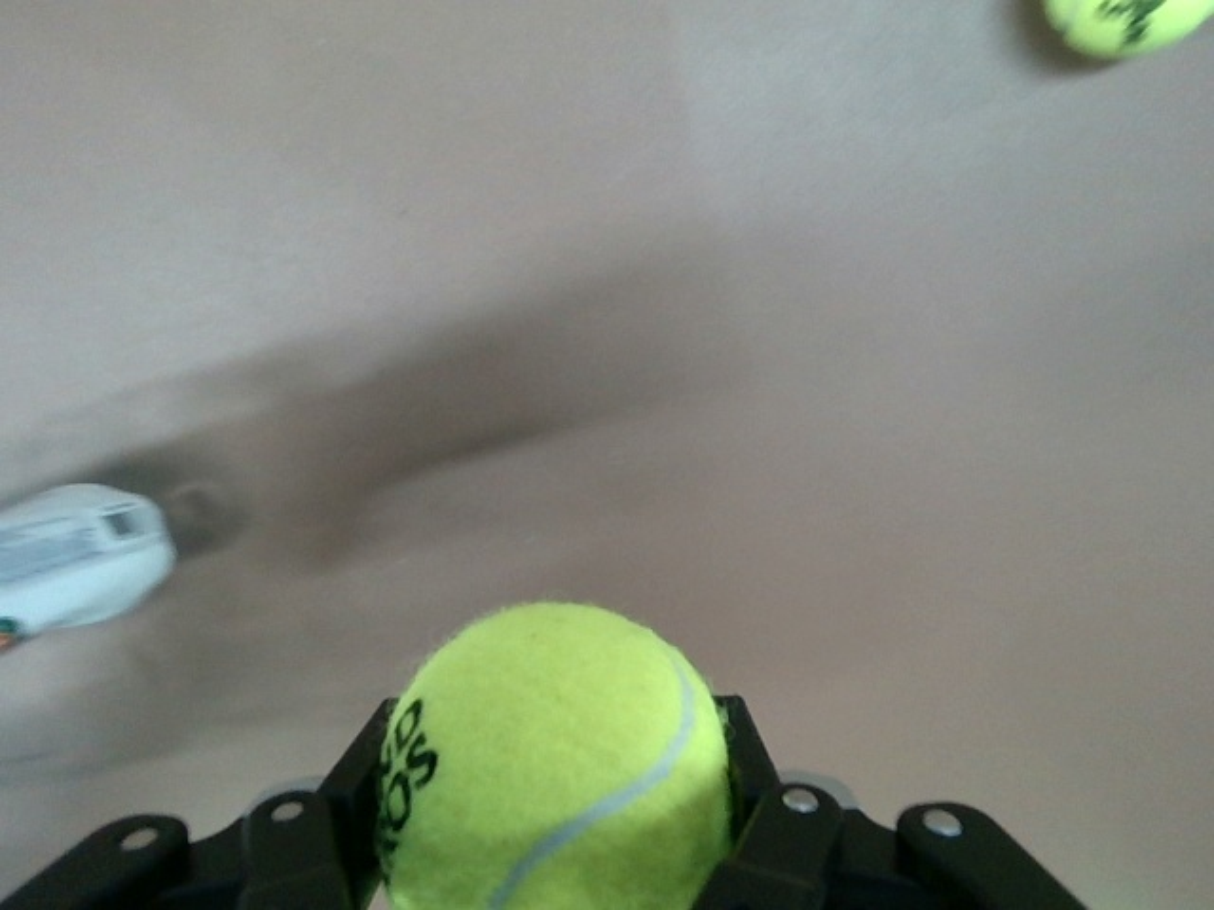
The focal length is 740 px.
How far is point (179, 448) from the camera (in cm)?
46.7
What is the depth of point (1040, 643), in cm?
42.6
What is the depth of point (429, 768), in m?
0.105
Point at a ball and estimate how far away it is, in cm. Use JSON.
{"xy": [554, 759], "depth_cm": 10.1}
